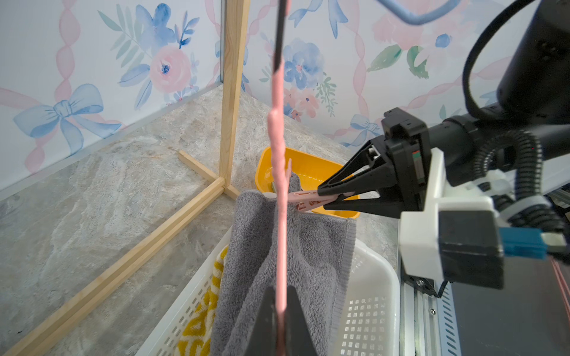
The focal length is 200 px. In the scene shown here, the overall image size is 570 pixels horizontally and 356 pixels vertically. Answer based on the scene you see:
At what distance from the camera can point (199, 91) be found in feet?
2.30

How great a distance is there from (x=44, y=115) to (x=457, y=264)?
0.62 metres

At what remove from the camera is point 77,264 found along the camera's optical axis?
31.2 cm

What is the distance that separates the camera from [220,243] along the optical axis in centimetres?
28.4

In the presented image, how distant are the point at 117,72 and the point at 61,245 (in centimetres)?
35.6

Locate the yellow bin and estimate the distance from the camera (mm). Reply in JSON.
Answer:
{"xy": [308, 166], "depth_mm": 544}

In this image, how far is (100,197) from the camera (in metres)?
0.38

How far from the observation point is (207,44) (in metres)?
0.66

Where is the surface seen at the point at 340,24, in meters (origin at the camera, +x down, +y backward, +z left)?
(-0.410, -0.556, -0.166)

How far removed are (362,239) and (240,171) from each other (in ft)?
1.13

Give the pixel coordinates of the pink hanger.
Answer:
[279, 147]

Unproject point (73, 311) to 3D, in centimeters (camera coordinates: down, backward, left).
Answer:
(15.4, -25.2, 26.3)

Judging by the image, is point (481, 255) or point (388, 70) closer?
point (481, 255)

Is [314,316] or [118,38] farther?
[118,38]

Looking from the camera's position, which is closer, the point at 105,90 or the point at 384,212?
the point at 384,212

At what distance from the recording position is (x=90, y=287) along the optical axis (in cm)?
26.4

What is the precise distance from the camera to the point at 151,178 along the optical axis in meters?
0.44

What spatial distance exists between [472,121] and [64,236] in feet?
1.83

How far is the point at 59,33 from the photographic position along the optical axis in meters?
0.35
